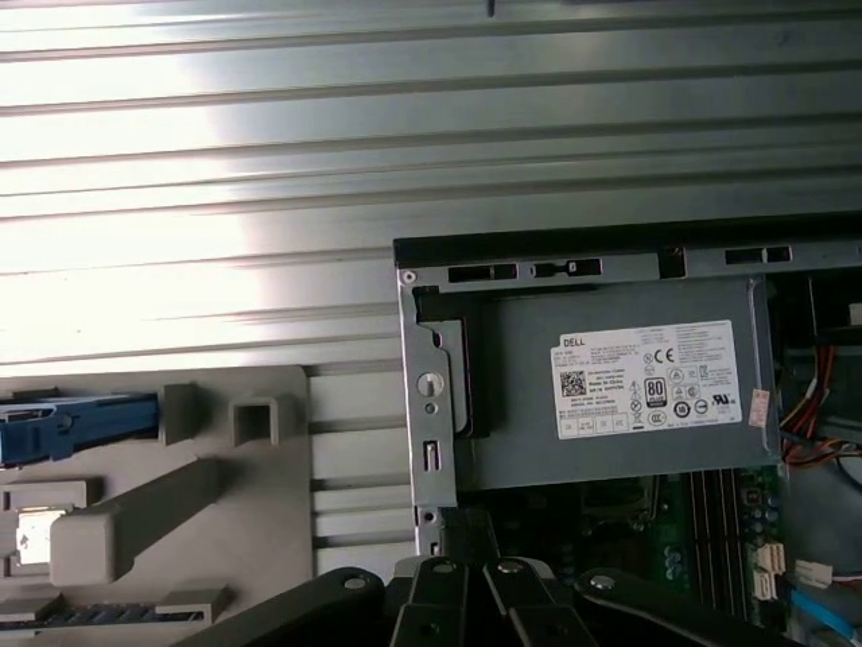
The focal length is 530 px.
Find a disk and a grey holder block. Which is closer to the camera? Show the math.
Disk: at (54, 426), depth ≈ 23.3 cm
Grey holder block: at (148, 500), depth ≈ 26.4 cm
Comparison: 23.3 < 26.4
Closer: disk
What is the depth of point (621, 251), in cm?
21.1
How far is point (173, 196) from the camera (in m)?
0.376
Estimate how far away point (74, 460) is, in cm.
35.9
